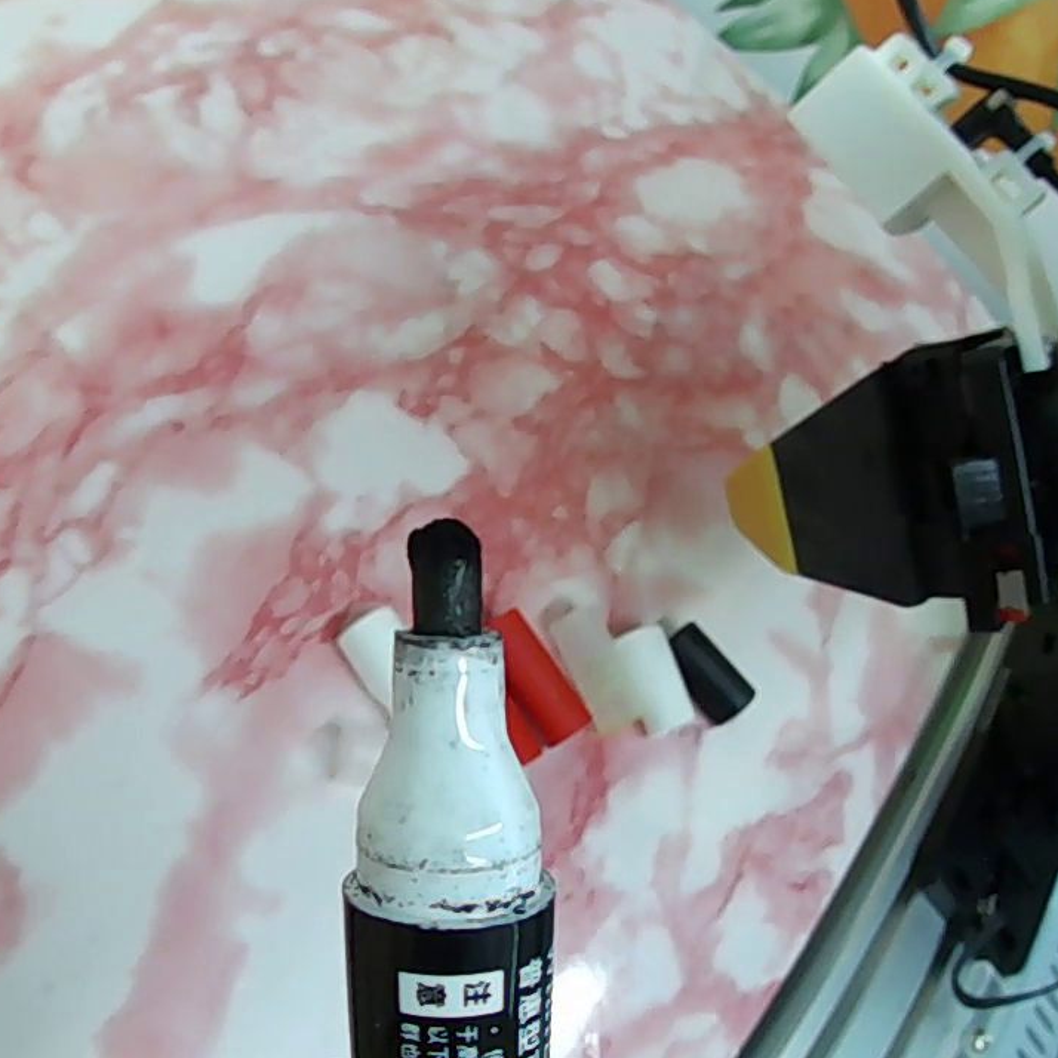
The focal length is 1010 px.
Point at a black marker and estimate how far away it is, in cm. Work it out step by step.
Location: (449, 891)
Endpoints: (347, 943), (551, 943)
Apparent span = 551 - 347 = 204 px
Physical span ≈ 1.4 cm
Depth = focal length * physical span / apparent span = 1010 * 1.4 / 204 = 6.9 cm
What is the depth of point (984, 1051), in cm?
29.8
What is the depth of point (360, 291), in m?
0.320
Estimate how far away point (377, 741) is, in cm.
25.9
